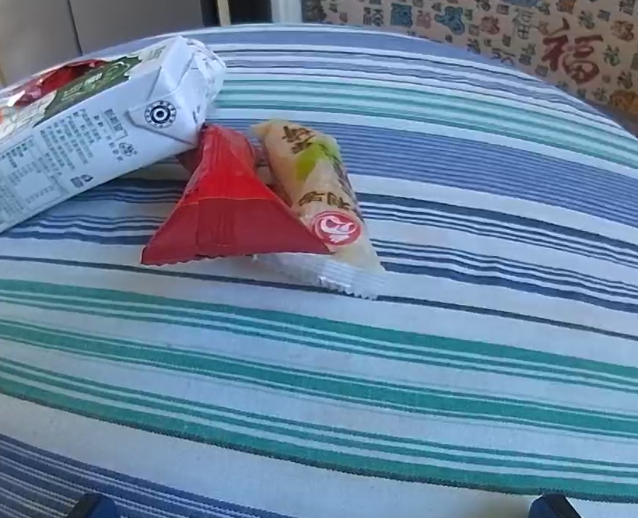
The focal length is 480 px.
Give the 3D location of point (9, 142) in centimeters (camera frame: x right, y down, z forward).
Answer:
(-12.3, -5.4, 16.3)

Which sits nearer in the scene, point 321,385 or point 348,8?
point 321,385

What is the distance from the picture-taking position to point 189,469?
0.363 feet

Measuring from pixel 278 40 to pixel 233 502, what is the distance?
1.105ft

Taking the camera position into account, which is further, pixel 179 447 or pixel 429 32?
pixel 429 32

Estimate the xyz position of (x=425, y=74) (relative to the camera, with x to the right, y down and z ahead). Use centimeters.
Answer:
(6.8, -12.4, 29.6)

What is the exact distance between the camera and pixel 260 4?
87.1cm

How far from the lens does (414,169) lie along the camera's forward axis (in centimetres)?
20.6

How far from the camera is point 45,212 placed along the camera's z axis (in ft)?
0.64

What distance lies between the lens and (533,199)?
7.68 inches

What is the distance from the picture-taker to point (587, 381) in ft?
0.42

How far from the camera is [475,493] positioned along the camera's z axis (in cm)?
10.5

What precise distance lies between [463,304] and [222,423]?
0.08 metres

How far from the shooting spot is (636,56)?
70.1cm

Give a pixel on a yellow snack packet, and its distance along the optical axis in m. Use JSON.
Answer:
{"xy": [320, 194], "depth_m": 0.154}

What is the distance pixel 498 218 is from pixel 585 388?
0.258 feet

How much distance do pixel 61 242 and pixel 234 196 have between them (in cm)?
9.2

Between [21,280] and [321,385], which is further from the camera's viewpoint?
[21,280]

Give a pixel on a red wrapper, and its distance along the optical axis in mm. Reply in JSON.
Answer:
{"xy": [226, 202], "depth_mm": 134}

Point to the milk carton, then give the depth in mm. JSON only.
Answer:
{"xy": [94, 144], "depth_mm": 168}
